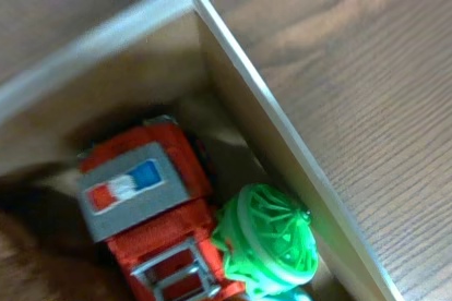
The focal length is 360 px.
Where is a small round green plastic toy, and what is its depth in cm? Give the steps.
Position in the image: (262, 236)
Endpoints: (246, 187), (283, 291)
Apparent size = √((283 - 246)² + (291 - 187)²) = 110 px
True size ≈ 4.6 cm
Distance = focal length × true size / apparent size = 360 × 4.6 / 110 = 15.1 cm
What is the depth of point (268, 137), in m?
0.138
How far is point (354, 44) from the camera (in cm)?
21.7
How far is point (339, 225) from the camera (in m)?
0.118
